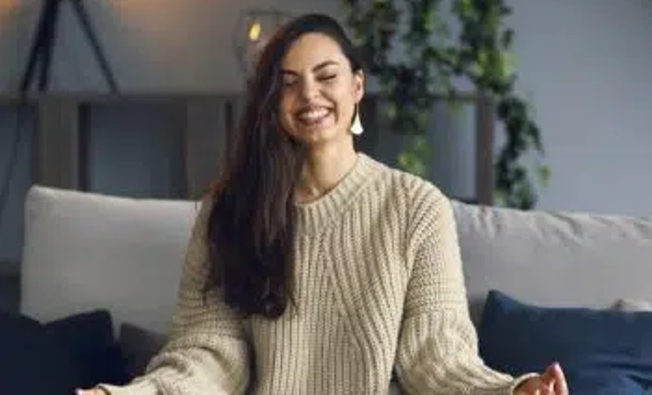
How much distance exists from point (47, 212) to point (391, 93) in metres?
1.06

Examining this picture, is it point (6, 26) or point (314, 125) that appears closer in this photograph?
point (314, 125)

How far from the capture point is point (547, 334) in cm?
358

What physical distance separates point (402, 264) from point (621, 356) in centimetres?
41

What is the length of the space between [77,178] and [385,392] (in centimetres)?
155

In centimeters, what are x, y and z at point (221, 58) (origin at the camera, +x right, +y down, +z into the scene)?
(-25, -33, 497)

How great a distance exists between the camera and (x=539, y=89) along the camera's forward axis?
493 centimetres

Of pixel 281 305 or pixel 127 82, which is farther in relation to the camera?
pixel 127 82

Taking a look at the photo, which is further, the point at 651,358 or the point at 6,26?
the point at 6,26

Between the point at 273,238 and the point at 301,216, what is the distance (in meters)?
0.08

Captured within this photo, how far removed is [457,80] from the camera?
4897mm

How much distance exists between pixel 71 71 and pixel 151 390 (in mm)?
1720

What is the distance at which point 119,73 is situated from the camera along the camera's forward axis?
5.02m

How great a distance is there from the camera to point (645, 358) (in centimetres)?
351

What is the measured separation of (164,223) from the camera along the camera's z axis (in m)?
3.91

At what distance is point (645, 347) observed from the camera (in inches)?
139

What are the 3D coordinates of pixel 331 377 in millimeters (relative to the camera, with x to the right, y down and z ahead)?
(9, 305, 3528)

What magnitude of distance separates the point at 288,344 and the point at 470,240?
0.45 metres

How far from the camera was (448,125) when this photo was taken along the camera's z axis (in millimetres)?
4895

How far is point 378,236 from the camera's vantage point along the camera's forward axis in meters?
3.61

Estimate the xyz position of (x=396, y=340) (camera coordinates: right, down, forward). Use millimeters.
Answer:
(120, 243, 3535)
